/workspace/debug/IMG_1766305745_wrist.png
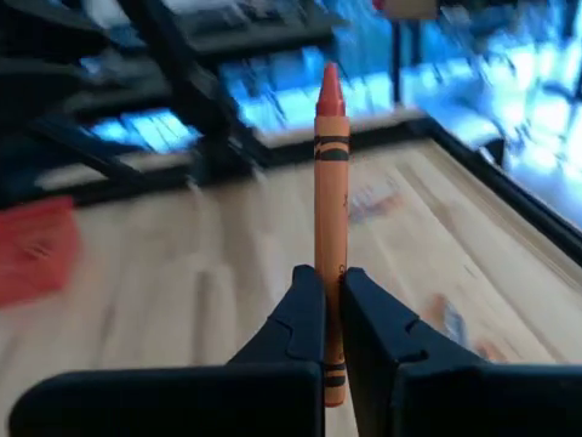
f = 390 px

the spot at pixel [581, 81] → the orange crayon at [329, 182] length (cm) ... 360.7
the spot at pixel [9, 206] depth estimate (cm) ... 63.0
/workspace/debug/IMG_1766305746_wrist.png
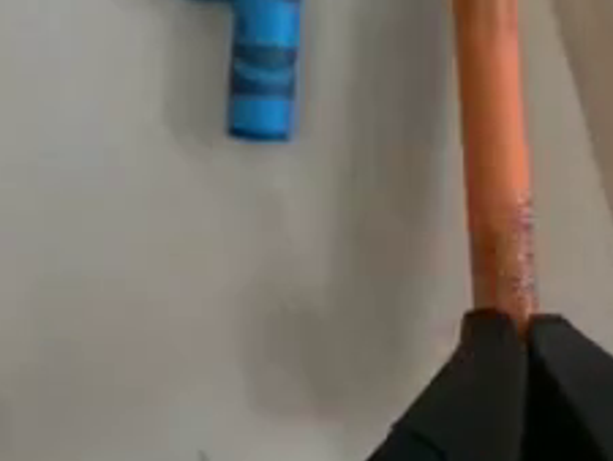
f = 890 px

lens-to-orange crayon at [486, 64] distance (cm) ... 10.2
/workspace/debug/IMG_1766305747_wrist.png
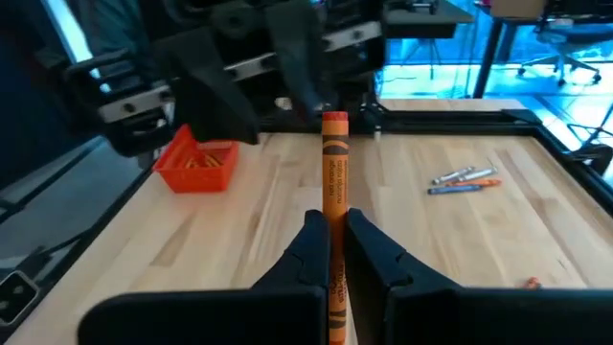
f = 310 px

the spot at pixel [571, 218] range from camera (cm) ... 43.1
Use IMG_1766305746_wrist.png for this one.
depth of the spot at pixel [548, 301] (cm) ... 12.3
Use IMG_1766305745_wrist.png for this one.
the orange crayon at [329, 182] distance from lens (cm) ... 10.1
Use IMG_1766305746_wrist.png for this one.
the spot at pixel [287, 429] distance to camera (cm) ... 12.8
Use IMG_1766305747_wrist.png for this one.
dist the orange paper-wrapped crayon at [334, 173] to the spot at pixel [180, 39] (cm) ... 10.8
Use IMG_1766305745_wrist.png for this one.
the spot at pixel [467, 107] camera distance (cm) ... 294.3
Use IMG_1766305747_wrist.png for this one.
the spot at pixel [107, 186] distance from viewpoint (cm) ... 190.9
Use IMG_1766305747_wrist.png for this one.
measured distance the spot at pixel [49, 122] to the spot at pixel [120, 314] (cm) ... 272.3
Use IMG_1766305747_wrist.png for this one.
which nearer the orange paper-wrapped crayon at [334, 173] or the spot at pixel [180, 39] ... orange paper-wrapped crayon at [334, 173]
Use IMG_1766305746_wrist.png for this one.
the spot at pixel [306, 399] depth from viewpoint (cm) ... 12.8
